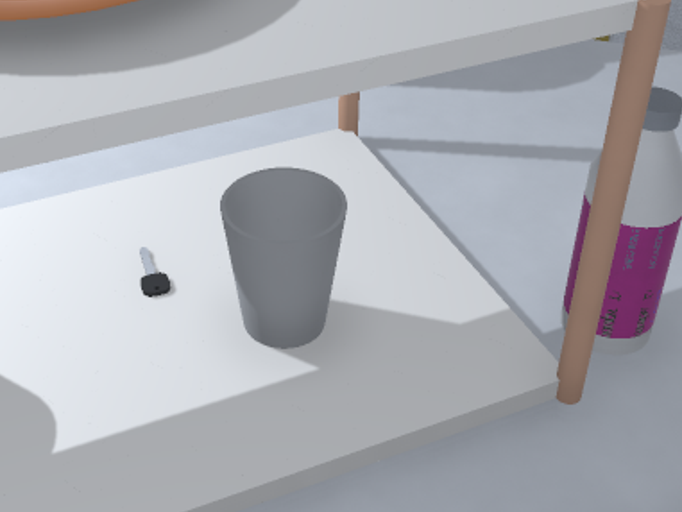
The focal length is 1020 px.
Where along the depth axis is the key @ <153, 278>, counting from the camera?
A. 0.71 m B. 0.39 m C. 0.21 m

A.

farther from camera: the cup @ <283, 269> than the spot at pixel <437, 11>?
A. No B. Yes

B.

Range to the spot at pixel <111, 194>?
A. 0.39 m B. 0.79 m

B.

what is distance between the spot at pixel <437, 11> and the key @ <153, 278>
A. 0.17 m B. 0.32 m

B.

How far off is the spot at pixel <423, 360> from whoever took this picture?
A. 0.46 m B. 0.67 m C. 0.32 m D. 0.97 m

B.

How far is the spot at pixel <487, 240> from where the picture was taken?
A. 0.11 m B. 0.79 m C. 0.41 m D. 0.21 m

B.

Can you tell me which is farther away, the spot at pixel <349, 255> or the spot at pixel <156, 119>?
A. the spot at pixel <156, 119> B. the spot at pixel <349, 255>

B.

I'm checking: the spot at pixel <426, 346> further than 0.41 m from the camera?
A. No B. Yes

B.

